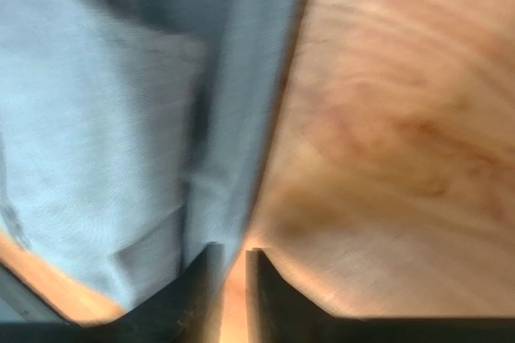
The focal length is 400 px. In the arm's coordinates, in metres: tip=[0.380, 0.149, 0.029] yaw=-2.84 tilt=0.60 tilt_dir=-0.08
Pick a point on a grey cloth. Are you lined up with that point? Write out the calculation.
Grey cloth: pixel (124, 72)
Spot straight below the gripper: (250, 232)
Gap right in the image ≈ -0.038 m
Gap up in the image ≈ 0.062 m
Image right, in the arm's axes = (cos(yaw), sin(yaw)) = (cos(-2.84), sin(-2.84)) = (-0.955, -0.297)
Image up, in the arm's axes = (-sin(yaw), cos(yaw)) = (0.297, -0.955)
Move = gap right × image right + gap up × image up = -0.038 × (-0.955, -0.297) + 0.062 × (0.297, -0.955) = (0.055, -0.048) m
New position = tip + move = (0.380, 0.149) + (0.055, -0.048) = (0.435, 0.101) m
Length of the move = √(0.055² + (-0.048)²) = 0.073 m
Lined up (within 0.02 m)? 0.073 ≥ 0.02, so no
